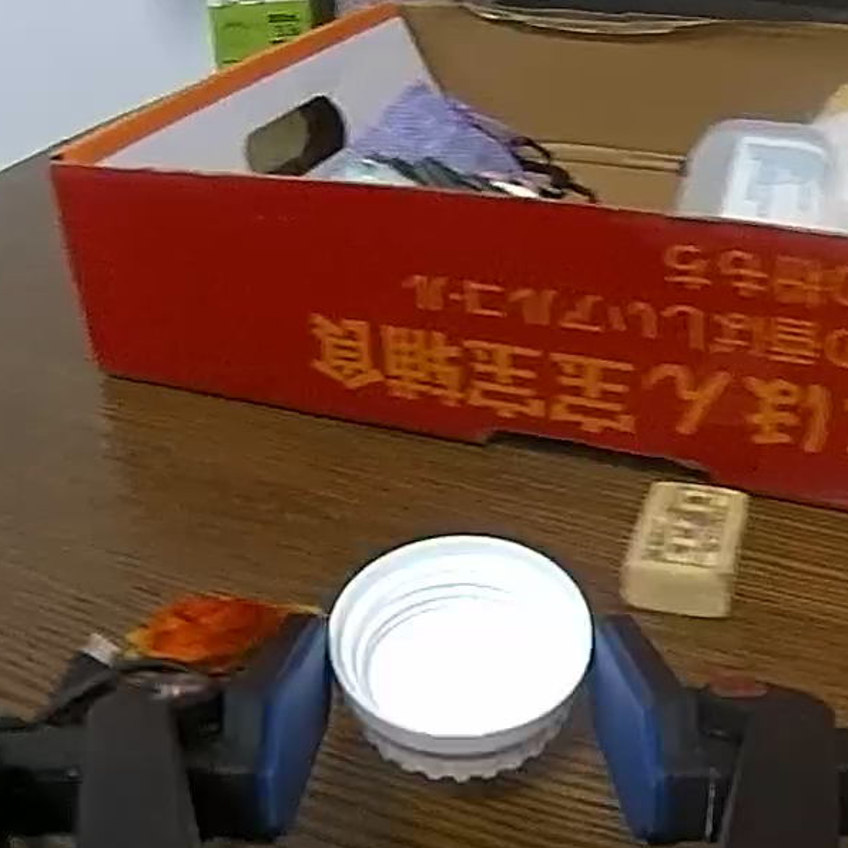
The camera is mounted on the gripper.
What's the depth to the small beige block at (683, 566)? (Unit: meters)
I'd say 0.214 m.
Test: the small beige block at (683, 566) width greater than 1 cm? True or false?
true
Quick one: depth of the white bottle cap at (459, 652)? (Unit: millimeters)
About 148 mm from the camera.
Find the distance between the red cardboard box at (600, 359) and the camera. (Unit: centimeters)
Approximately 24.5 cm.
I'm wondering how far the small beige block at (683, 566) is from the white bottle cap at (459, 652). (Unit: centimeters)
Around 8.0 cm.
